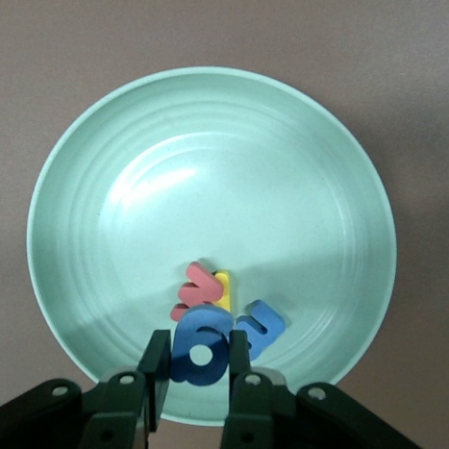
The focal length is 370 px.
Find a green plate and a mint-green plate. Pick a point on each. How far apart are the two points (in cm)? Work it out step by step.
Green plate: pixel (85, 161), depth ≈ 21.0 cm
Mint-green plate: pixel (211, 241), depth ≈ 22.2 cm
Gap across the image ≈ 8.5 cm
Depth gap = 22.2 − 21.0 = 1.2 cm
Total distance = √(gap across the image² + depth gap²) = √(8.5² + 1.2²) = 8.6 cm
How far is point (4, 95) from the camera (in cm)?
21.8
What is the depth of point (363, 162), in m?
0.181
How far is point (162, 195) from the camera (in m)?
0.219
